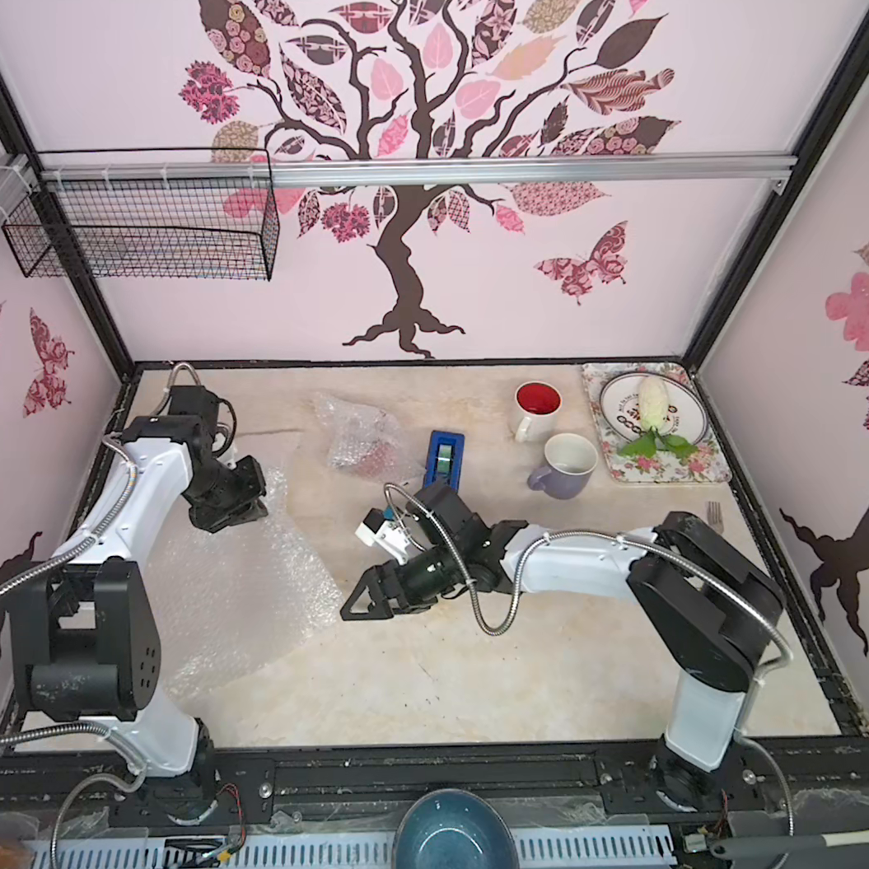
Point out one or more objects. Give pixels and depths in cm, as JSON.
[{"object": "lavender mug", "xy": [570, 459], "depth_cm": 102.4}, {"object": "white mug red interior", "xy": [536, 404], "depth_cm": 108.3}, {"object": "white green toy vegetable", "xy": [653, 395], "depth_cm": 112.7}, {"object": "black wire basket", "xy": [214, 215], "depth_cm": 96.6}, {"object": "floral placemat", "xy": [622, 468], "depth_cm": 106.3}, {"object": "blue ceramic bowl", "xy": [452, 836], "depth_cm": 71.3}]
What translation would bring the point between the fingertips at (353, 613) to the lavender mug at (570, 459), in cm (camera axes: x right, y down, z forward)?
36.0, -19.9, 20.0
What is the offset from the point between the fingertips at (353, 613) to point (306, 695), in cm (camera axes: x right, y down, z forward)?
-6.6, 11.5, 0.3
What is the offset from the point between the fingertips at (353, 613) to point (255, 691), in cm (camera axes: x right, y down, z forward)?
-13.7, 11.1, 0.8
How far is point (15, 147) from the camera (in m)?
0.871
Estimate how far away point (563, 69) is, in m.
0.854
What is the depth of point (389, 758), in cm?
78.2
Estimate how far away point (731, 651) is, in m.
0.474
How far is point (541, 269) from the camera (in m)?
1.131
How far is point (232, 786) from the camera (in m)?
0.738
